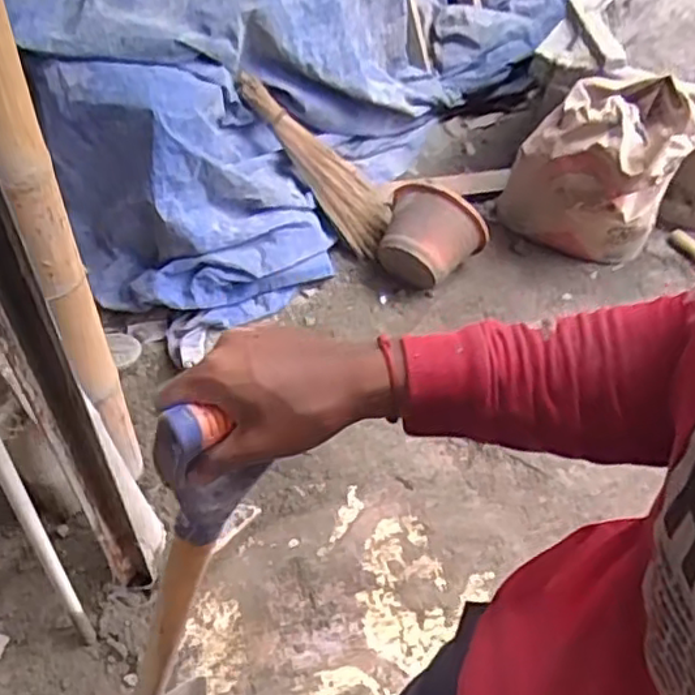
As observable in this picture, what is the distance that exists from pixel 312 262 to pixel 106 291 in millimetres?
468

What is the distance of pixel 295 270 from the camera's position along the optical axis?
1674mm

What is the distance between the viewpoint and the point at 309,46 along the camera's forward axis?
1.636 meters

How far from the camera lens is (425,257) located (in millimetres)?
1727

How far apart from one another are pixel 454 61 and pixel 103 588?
5.137ft

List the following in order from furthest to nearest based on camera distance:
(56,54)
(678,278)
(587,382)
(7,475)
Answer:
1. (678,278)
2. (56,54)
3. (7,475)
4. (587,382)

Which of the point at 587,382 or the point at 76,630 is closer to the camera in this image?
the point at 587,382

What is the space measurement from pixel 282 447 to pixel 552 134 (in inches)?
53.35

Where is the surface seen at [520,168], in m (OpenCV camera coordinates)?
(0.365, -0.376, 1.736)

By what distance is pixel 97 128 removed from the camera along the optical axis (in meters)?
1.448

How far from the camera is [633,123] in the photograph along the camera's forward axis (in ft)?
5.186

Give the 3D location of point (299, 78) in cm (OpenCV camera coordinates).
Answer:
(-11.1, -55.5, 164.3)

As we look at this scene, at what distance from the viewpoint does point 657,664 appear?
291 millimetres

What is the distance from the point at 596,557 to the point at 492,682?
101 mm

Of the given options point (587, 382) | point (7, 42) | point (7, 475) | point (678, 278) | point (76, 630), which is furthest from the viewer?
point (678, 278)

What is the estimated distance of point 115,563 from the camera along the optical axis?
1.243 m

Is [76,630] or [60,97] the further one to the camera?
[60,97]

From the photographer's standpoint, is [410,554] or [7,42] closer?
[7,42]

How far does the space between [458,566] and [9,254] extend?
1.008 m

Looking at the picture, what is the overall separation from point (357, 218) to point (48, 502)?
94.2cm

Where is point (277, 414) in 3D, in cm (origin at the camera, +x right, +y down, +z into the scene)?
(-4.4, 4.2, 44.9)

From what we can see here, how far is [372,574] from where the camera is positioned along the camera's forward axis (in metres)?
1.383

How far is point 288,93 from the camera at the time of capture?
1.637m
